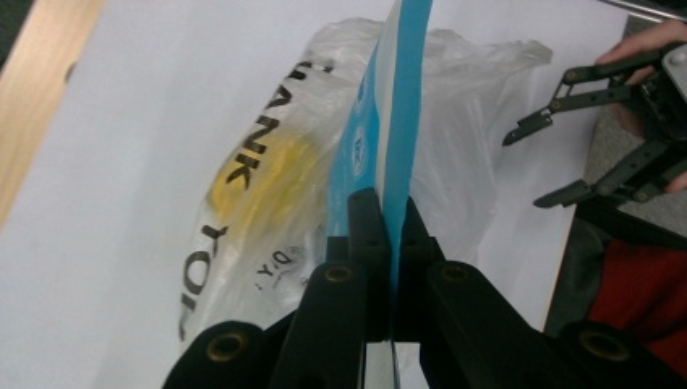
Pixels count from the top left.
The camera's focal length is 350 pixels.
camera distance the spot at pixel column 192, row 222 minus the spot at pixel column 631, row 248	-10.1 cm
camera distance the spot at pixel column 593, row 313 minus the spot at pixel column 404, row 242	29.8 cm
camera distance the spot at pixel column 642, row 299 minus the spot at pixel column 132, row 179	6.2 cm
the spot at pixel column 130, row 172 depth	32.8 cm
